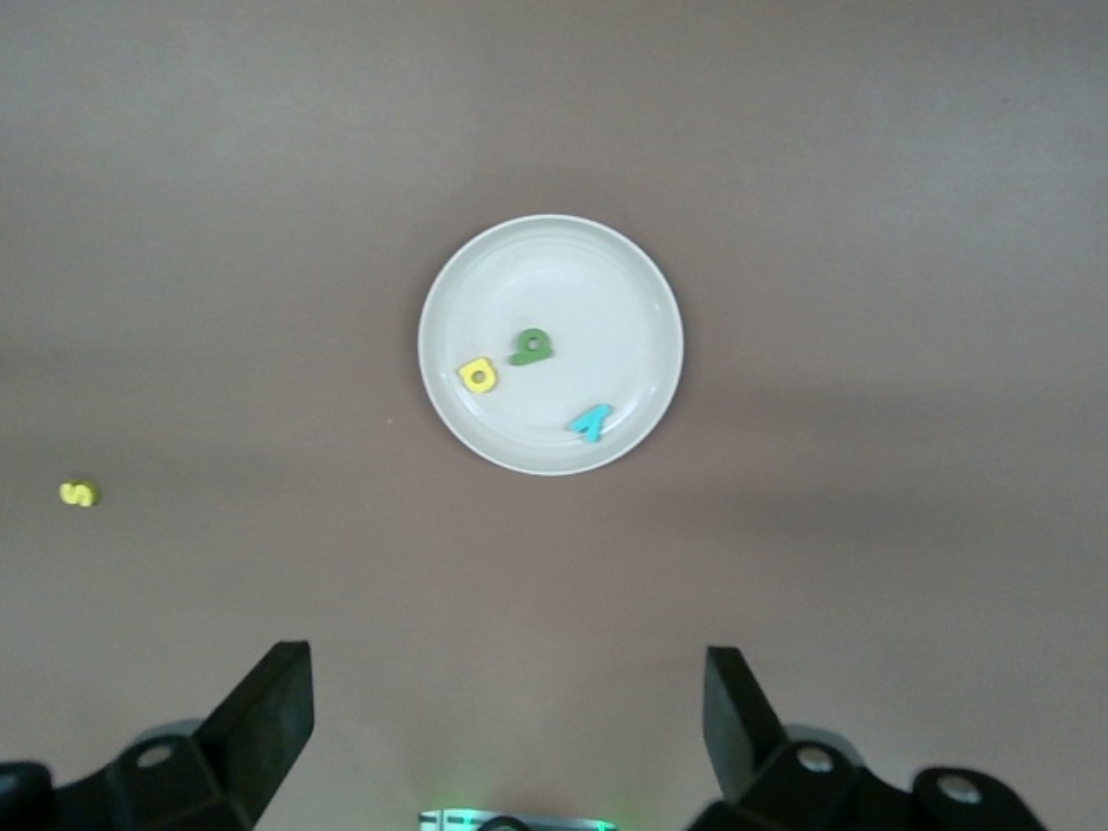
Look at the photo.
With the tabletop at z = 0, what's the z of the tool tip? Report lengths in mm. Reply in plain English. The fingertips are 380 mm off the tabletop.
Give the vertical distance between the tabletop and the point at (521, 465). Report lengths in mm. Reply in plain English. Measured up from the tabletop, the point at (521, 465) is at 16 mm.
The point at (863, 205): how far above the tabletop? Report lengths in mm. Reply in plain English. Measured up from the tabletop, the point at (863, 205) is at 0 mm.
